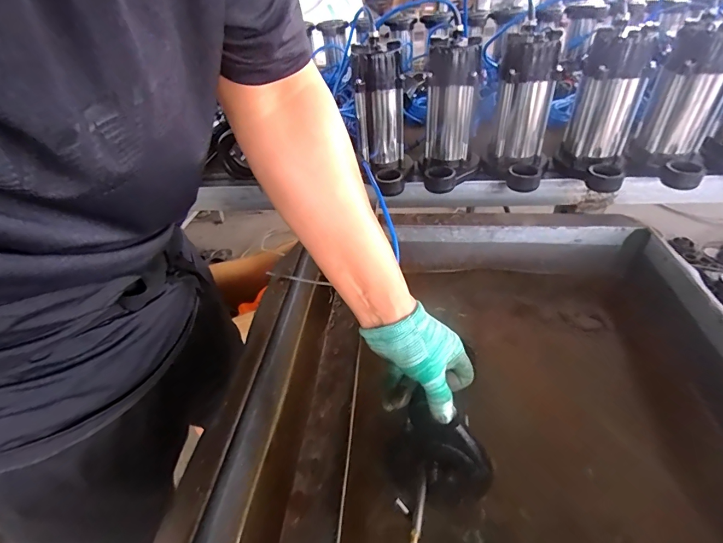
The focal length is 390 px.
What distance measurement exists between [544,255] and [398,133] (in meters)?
0.348

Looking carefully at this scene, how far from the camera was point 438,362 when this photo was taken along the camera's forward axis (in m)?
0.391

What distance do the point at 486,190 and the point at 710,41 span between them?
396 mm

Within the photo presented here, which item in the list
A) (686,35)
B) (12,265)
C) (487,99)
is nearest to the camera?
(12,265)

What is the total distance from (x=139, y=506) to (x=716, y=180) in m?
1.049

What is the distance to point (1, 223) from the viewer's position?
198mm

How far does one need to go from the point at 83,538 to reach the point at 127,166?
0.439 metres

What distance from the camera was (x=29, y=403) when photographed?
34.2 cm

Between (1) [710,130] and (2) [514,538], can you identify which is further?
(1) [710,130]

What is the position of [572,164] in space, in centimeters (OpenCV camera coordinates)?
(39.5, -20.1, 72.3)

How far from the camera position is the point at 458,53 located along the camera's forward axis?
0.630 metres

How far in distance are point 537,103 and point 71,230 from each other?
0.697 meters

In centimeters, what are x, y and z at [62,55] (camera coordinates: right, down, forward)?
(-13.7, -9.9, 17.7)

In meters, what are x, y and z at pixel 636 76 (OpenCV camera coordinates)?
(0.425, -0.300, 0.594)

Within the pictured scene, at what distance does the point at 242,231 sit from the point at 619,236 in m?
1.754

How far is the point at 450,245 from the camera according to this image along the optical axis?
2.228ft

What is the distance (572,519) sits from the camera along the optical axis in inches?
18.04

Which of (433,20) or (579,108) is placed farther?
(433,20)

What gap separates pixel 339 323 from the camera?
0.491 meters

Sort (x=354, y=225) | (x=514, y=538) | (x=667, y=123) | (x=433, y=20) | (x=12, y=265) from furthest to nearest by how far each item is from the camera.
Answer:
1. (x=433, y=20)
2. (x=667, y=123)
3. (x=514, y=538)
4. (x=354, y=225)
5. (x=12, y=265)

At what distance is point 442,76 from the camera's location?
2.143ft

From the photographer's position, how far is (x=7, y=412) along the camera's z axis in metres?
0.333

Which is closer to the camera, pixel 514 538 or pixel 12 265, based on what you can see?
pixel 12 265
